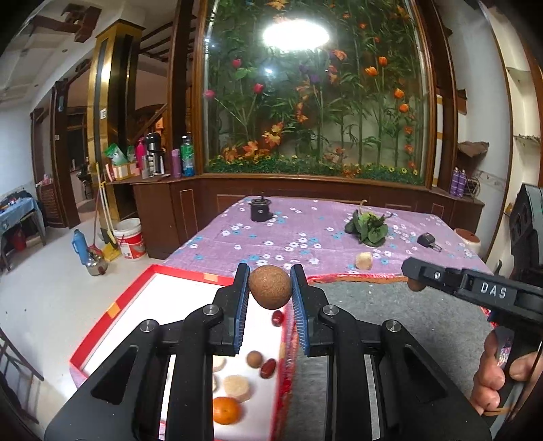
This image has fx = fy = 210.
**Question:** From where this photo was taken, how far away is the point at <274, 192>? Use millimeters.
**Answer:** 1493 millimeters

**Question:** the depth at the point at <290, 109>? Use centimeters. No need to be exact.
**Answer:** 132 centimeters

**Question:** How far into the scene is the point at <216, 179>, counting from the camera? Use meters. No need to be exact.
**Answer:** 1.52 meters

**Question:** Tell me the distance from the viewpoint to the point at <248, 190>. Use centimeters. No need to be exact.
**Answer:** 151 centimeters

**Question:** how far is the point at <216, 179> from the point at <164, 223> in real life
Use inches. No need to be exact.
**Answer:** 22 inches

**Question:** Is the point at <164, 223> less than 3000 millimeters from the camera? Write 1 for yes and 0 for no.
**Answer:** 1

